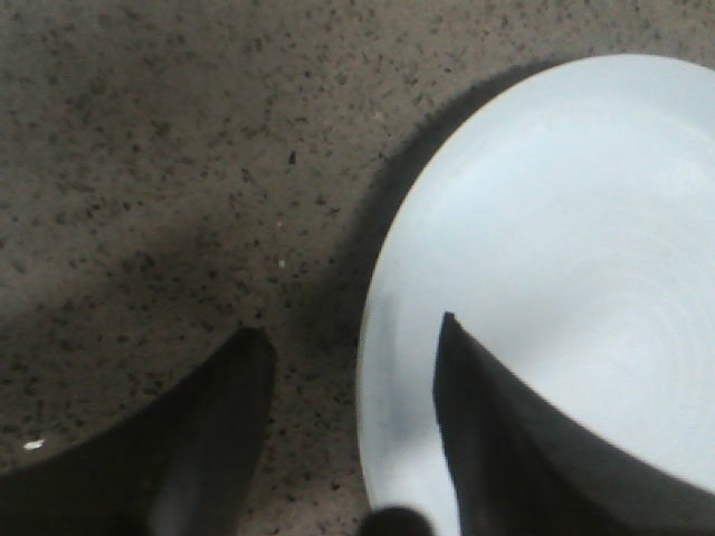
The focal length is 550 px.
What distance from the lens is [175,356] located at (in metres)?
0.14

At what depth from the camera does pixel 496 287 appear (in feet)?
0.53

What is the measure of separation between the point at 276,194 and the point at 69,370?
0.06 m

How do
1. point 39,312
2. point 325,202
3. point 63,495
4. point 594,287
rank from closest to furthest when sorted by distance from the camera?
point 63,495 < point 39,312 < point 325,202 < point 594,287

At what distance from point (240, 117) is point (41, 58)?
0.157 ft

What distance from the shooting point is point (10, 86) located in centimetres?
13.0

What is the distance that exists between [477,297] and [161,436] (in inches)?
4.01

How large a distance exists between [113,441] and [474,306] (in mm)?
106

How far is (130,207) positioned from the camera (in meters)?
0.14

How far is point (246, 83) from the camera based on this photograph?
0.14 m

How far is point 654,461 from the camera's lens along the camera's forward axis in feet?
0.56

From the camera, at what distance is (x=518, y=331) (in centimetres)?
16.1

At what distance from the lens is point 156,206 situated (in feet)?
0.45

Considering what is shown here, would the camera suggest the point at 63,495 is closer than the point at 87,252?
Yes

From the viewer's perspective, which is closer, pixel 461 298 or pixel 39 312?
pixel 39 312

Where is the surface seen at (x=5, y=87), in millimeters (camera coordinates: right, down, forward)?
(-83, -36, 129)

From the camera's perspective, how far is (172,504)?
0.08 m

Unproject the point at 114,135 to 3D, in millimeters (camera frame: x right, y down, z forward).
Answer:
(-60, -26, 135)

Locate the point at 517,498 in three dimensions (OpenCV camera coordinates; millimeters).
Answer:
(23, 37, 80)

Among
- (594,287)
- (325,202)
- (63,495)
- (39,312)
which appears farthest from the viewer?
(594,287)

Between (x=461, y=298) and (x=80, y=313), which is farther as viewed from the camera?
(x=461, y=298)

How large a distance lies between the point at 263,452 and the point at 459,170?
9.2cm

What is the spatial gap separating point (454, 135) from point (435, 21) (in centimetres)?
4.0
